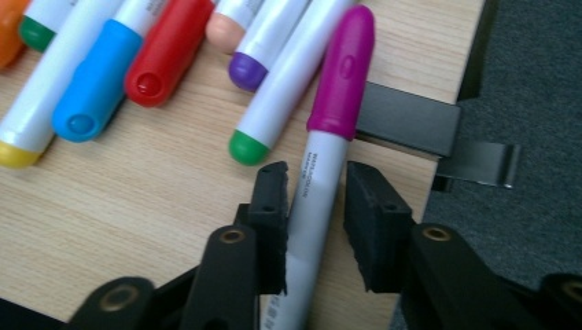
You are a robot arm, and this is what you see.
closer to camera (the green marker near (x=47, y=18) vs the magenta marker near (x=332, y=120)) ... magenta marker
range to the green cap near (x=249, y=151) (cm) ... 10.8
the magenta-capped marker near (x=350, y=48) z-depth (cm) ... 8.6
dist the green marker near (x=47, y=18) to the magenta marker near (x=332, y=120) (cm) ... 11.7
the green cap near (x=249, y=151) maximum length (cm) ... 1.3
